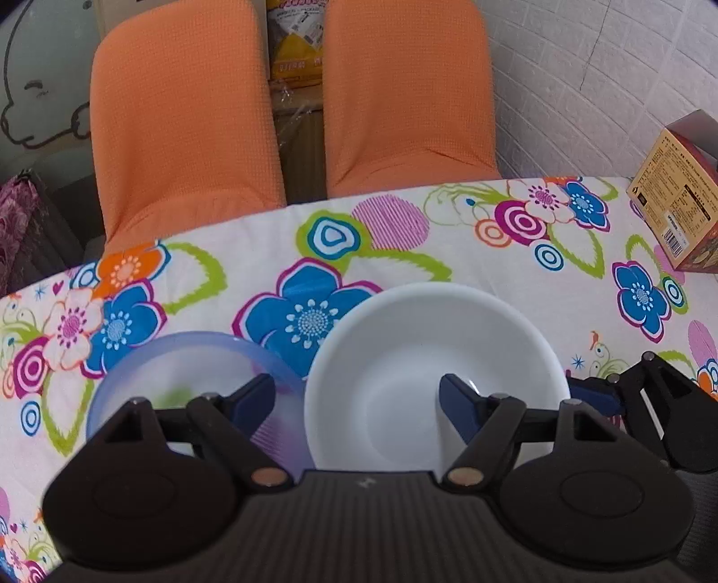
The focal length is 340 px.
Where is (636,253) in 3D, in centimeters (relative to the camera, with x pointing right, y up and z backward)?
(26.7, 4.5, -25.6)

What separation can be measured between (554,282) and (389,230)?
130 millimetres

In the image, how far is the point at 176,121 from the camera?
452 mm

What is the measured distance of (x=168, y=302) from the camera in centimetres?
19.0

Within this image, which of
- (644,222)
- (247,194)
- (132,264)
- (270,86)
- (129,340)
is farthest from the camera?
(270,86)

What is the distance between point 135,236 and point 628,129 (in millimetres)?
957

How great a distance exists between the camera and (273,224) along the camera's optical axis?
23.0 centimetres

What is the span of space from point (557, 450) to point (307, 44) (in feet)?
3.189

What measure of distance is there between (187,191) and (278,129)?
30.5 cm

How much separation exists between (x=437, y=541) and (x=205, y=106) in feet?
2.034

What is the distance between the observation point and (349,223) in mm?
236

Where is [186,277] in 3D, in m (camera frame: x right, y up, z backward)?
(-0.124, 0.014, -0.201)

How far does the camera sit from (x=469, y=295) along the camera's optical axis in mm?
148

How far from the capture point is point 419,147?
0.657 metres

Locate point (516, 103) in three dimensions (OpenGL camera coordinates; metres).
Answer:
(0.375, 0.501, -0.696)

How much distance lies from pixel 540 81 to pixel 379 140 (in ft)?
1.409

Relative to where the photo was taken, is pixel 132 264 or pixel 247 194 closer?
pixel 132 264

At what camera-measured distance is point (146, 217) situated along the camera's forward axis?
538mm

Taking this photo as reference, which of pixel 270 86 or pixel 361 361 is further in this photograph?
pixel 270 86

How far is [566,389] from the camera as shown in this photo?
12.9 centimetres

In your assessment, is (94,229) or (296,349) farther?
(94,229)

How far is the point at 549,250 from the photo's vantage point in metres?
0.241

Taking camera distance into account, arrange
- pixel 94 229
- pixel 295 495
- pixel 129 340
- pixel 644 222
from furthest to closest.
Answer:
pixel 94 229 > pixel 644 222 > pixel 129 340 > pixel 295 495
